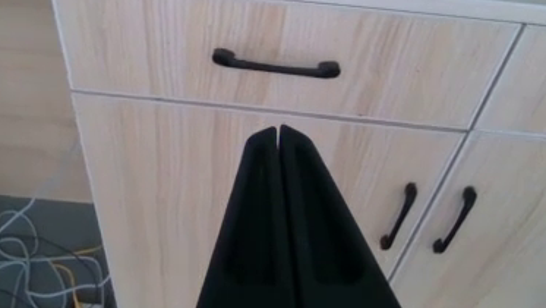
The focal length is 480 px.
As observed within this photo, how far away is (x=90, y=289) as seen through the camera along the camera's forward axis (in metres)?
1.191

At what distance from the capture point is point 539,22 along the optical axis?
46.0 cm

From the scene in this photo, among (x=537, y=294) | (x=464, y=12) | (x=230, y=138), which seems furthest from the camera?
(x=537, y=294)

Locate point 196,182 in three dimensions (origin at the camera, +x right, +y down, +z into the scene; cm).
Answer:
(-9.4, 3.7, 61.8)

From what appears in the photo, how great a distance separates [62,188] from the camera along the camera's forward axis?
1330mm

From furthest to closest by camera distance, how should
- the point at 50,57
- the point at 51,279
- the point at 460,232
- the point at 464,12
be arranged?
the point at 51,279 > the point at 50,57 > the point at 460,232 > the point at 464,12

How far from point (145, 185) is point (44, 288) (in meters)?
0.753

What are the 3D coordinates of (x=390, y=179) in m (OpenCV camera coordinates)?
(0.147, 0.032, 0.603)

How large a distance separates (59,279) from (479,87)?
1092 mm

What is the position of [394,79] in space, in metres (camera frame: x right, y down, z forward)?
(0.127, -0.075, 0.505)

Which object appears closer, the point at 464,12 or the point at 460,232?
the point at 464,12

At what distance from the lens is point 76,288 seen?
3.723 ft

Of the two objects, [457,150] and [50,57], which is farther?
[50,57]

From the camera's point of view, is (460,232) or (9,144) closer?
(460,232)

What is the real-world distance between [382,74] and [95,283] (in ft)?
3.226

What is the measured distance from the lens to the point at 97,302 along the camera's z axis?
117.3cm

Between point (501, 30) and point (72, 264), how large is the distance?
1128 millimetres

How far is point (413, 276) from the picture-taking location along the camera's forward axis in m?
0.741

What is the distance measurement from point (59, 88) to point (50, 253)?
44.4 centimetres

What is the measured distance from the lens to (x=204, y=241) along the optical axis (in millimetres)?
702

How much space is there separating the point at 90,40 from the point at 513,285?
2.249 feet

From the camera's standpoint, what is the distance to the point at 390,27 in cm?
46.6

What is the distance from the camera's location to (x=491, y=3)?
449 mm
